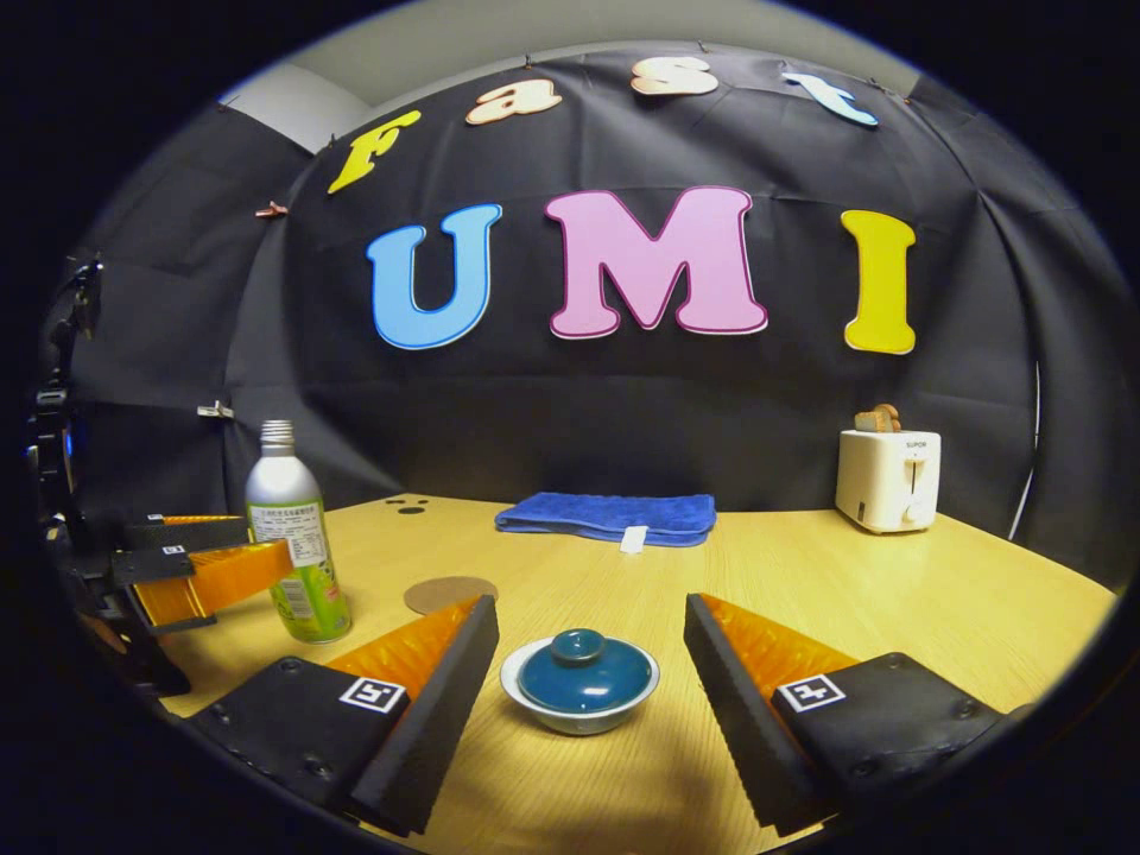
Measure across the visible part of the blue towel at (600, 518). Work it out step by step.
Actual size ≈ 37.1 cm
Edges: (496, 517), (715, 520)
Size in the image = √((715 - 496)² + (520 - 517)²) = 219 px
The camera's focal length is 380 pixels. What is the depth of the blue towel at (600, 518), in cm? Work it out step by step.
Depth = focal length · actual size / size in the image = 380 · 37.1 / 219 = 64.4 cm
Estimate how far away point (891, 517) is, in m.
0.438
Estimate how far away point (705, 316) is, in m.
0.617
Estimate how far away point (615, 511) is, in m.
0.669
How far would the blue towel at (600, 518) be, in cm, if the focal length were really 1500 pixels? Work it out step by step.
Depth = focal length · actual size / size in the image = 1500 · 37.1 / 219 = 254.1 cm
